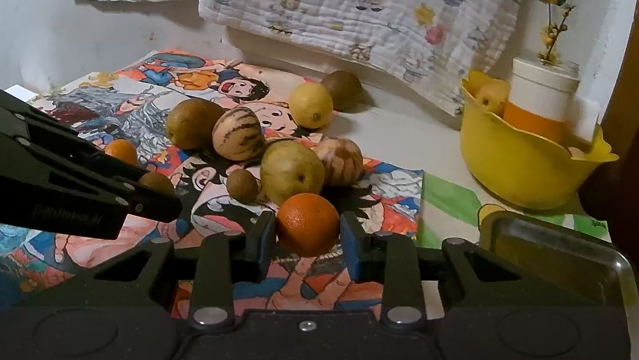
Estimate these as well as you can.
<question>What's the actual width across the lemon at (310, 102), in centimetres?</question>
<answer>approx. 5.3 cm</answer>
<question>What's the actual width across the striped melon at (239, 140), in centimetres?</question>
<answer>approx. 4.9 cm</answer>
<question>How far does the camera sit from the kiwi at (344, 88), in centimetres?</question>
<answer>approx. 45.6 cm</answer>
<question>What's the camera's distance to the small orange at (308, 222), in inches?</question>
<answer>approx. 5.4 in</answer>
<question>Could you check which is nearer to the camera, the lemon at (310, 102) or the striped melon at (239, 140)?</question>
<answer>the striped melon</answer>
